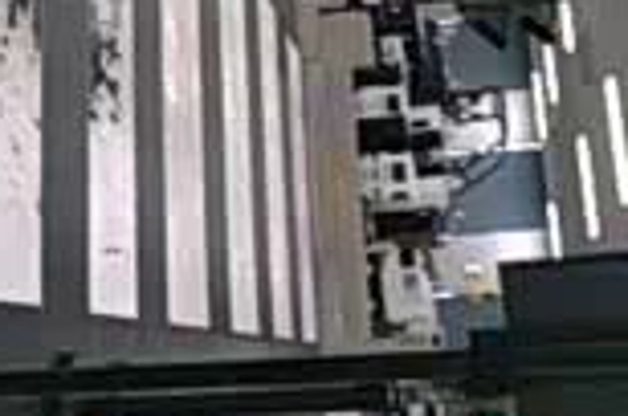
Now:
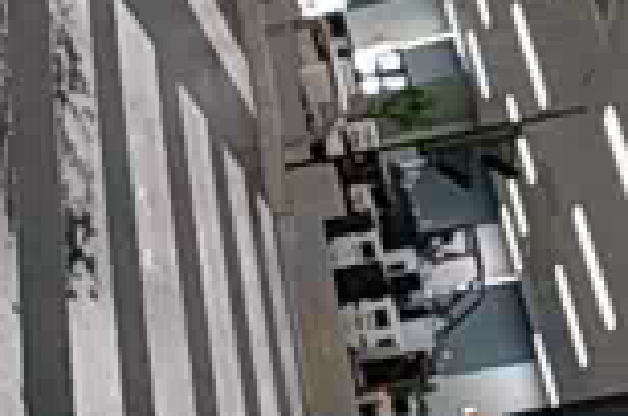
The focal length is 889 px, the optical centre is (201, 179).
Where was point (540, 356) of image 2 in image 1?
[551, 224]
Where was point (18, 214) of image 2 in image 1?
[44, 31]
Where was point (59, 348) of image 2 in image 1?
[77, 168]
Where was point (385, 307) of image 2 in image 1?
[403, 162]
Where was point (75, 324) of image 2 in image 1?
[94, 144]
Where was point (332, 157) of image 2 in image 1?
[367, 5]
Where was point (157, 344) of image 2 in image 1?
[173, 173]
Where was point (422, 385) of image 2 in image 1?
[430, 240]
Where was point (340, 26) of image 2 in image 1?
out of view
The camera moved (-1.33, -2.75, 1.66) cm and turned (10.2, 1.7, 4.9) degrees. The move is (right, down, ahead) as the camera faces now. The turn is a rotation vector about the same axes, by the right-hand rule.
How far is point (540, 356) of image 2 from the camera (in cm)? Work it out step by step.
Match in image 1: (551, 224)
Lens distortion: small
Corrected for the turn = (551, 224) rotated by (-10.2, -1.7, -4.9) degrees = (538, 354)
Shift in x = 538 − 540 = -2 px, too small to triangulate
Depth ≈ 830.1 cm
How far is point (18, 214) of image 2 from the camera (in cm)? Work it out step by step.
Match in image 1: (44, 31)
Lens distortion: small
Corrected for the turn = (44, 31) rotated by (-10.2, -1.7, -4.9) degrees = (13, 205)
Shift in y = 205 − 214 = -9 px, too small to triangulate
Depth ≈ 259.1 cm
